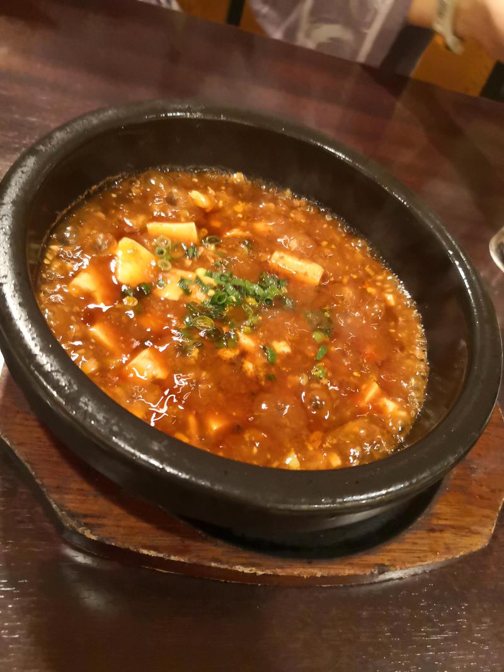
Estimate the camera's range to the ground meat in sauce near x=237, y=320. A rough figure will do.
Approximately 26 cm.

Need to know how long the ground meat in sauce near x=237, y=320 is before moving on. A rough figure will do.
Approximately 14 cm.

